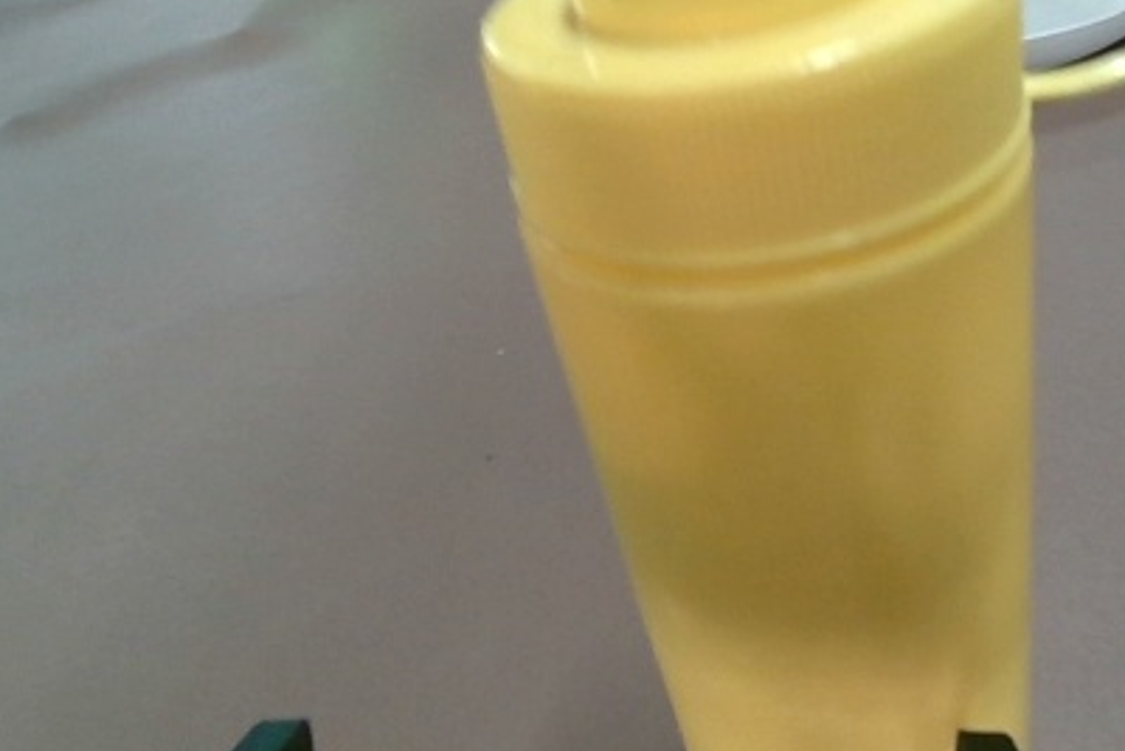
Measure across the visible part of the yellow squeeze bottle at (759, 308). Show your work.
True size ≈ 5.7 cm
Edges: (551, 325), (1031, 286)
Size in the image = √((1031 − 551)² + (325 − 286)²) = 482 px
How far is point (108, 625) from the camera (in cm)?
29.9
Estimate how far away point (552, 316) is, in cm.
13.1
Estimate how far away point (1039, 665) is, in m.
0.234
